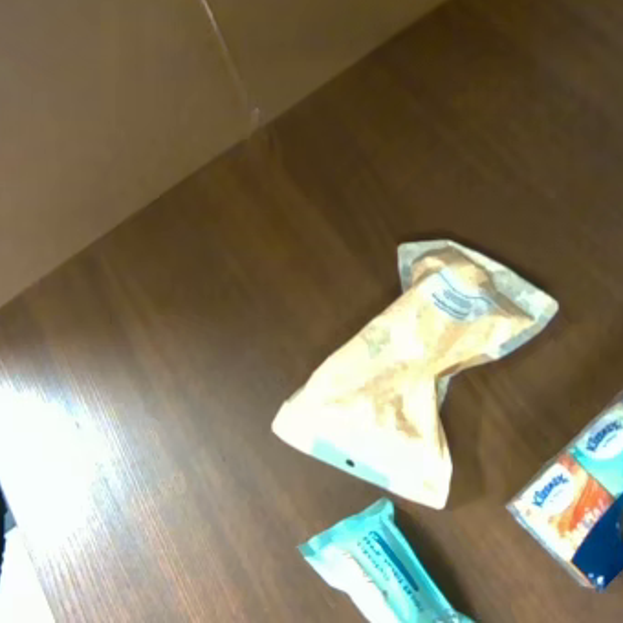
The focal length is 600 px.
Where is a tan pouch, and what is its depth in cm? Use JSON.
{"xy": [358, 420], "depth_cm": 46.8}
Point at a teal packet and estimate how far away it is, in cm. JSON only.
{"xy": [361, 557], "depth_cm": 41.6}
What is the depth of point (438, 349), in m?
0.482
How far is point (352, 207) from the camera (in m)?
0.572
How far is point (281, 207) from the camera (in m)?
0.587
